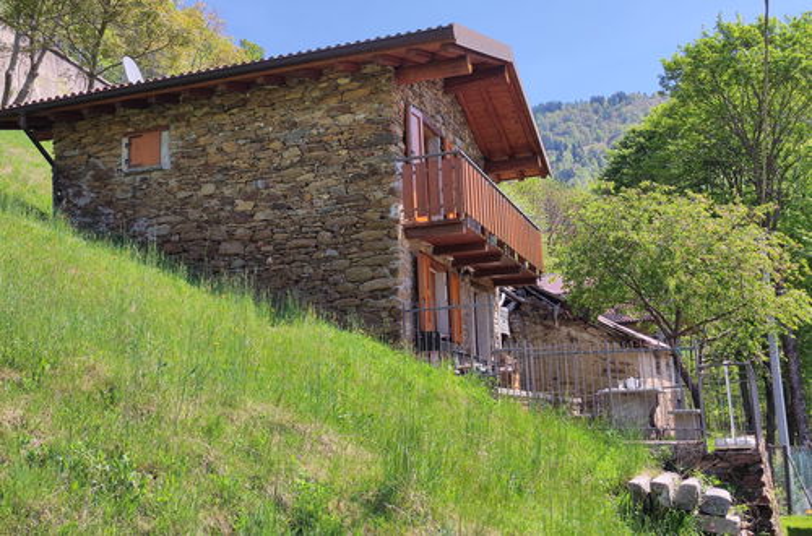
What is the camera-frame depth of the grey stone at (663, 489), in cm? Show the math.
Edge pixels: (665, 472), (665, 506)
Real size parallel to the image plane ~ 33.5 cm
Size in the image = 506 - 472 = 34 px
Focal length ~ 840 px
Distance from the camera = focal length * real size / size in the image = 840 * 33.5 / 34 = 827.6 cm
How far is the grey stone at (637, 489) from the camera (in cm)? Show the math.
Edge pixels: (642, 473), (641, 501)
Real size parallel to the image plane ~ 26.9 cm
Size in the image = sqrt((642 - 641)**2 + (501 - 473)**2) = 28 px
Distance from the camera = focal length * real size / size in the image = 840 * 26.9 / 28 = 807.0 cm
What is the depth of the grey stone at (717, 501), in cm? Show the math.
Edge pixels: (699, 505), (731, 505)
Real size parallel to the image plane ~ 31.8 cm
Size in the image = 731 - 699 = 32 px
Distance from the camera = focal length * real size / size in the image = 840 * 31.8 / 32 = 834.8 cm
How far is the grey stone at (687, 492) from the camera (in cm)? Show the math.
Edge pixels: (688, 477), (688, 511)
Real size parallel to the image plane ~ 31.9 cm
Size in the image = 511 - 477 = 34 px
Distance from the camera = focal length * real size / size in the image = 840 * 31.9 / 34 = 788.1 cm
